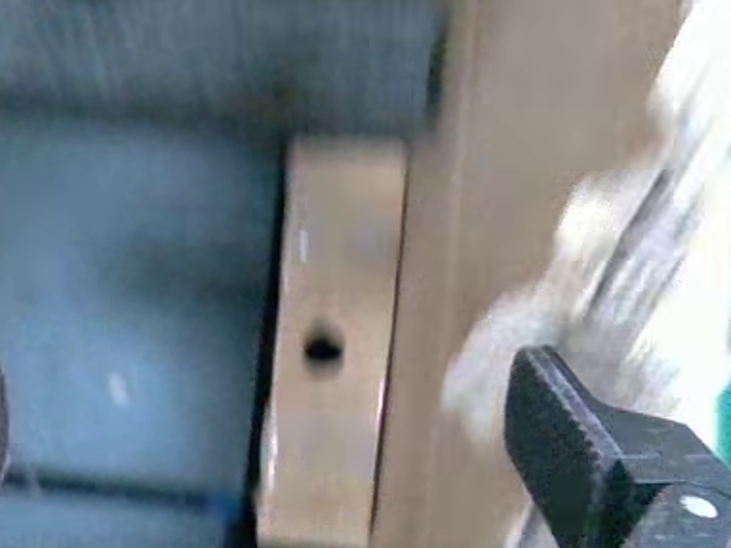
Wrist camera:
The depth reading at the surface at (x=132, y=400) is 43.9 cm.
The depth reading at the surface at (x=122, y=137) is 43.7 cm.
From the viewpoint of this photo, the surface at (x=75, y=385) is 43.4 cm away.
